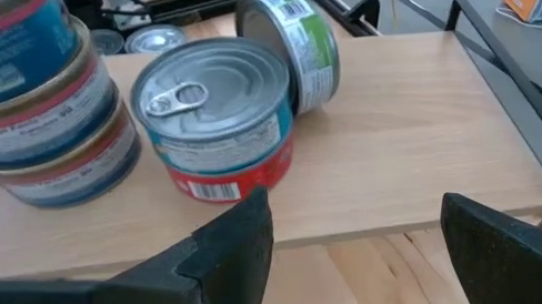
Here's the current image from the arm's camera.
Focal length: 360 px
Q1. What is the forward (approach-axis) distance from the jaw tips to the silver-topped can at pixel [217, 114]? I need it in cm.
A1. Still 8.3 cm.

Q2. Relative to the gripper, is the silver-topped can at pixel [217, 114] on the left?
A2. yep

